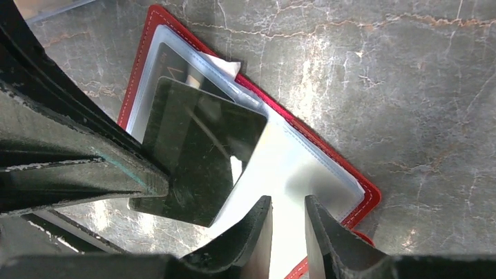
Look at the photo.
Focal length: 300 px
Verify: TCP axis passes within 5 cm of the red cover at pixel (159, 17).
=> no
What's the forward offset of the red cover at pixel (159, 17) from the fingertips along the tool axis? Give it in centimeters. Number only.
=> 8.7
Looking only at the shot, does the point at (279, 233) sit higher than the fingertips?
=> no
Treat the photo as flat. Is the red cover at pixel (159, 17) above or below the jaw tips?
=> above
